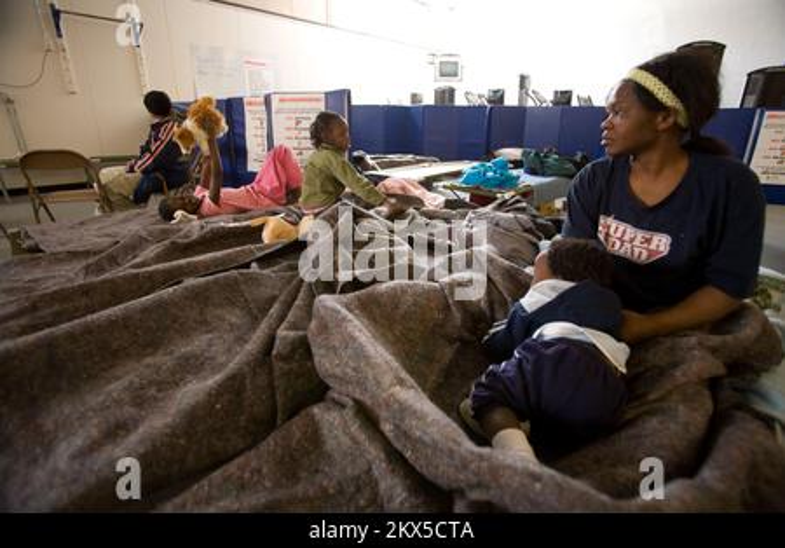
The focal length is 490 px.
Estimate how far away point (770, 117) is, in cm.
312.9
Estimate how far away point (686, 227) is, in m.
1.274
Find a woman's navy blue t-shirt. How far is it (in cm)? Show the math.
Location: (674, 229)
Edge pixels: (567, 219), (761, 238)
Apparent span = √((761 − 567)² + (238 − 219)²) = 195 px
Real span ≈ 51.8 cm
Distance = focal length × real span / apparent span = 490 × 51.8 / 195 = 130.2 cm
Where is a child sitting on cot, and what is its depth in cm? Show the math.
Location: (555, 355)
Edge pixels: (515, 451), (597, 243)
Apparent span = √((597 − 515)² + (451 − 243)²) = 224 px
Real span ≈ 50.5 cm
Distance = focal length × real span / apparent span = 490 × 50.5 / 224 = 110.5 cm
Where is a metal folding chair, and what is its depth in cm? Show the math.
Location: (61, 196)
Edge pixels: (20, 166), (110, 203)
Apparent span = √((110 − 20)² + (203 − 166)²) = 97 px
Real span ≈ 59.6 cm
Distance = focal length × real span / apparent span = 490 × 59.6 / 97 = 301.1 cm
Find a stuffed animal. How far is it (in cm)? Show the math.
Location: (201, 126)
Edge pixels: (184, 152), (213, 100)
Apparent span = √((213 − 184)² + (152 − 100)²) = 60 px
Real span ≈ 30.0 cm
Distance = focal length × real span / apparent span = 490 × 30.0 / 60 = 245.0 cm
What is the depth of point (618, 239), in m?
1.383
